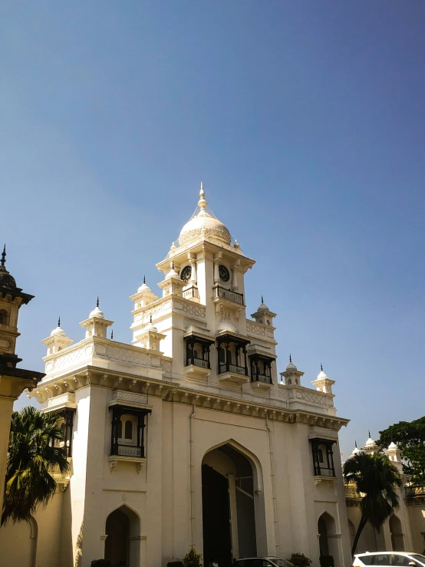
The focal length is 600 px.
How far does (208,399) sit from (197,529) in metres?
5.98

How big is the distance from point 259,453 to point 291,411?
334cm

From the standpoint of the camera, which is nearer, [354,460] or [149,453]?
[149,453]

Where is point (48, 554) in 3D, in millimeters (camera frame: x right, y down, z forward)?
(-6294, 10406, 23031)

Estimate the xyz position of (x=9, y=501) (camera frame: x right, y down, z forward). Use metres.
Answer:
(-6.67, 7.16, 19.69)

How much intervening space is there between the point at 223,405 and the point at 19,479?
13.0 meters

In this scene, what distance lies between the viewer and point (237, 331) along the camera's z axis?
33.4 meters

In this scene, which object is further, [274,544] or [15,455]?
[274,544]

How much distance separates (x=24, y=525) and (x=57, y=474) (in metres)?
2.30

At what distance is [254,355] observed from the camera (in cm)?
3341

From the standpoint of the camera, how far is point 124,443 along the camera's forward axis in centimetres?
2541

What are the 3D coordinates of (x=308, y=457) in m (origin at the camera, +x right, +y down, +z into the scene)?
(5.33, 9.72, 33.44)

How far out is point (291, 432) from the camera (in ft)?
112

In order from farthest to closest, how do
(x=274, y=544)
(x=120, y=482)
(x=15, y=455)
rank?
(x=274, y=544) → (x=120, y=482) → (x=15, y=455)

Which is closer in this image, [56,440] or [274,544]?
[56,440]

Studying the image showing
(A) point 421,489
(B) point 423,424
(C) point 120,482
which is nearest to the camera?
(C) point 120,482

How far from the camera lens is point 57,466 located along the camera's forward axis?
24.7 meters

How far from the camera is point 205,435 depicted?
29.3 meters

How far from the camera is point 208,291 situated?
109ft

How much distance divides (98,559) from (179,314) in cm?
1220

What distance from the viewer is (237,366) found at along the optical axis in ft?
104

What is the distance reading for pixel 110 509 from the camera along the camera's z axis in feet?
78.9

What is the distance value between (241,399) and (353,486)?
12672 millimetres
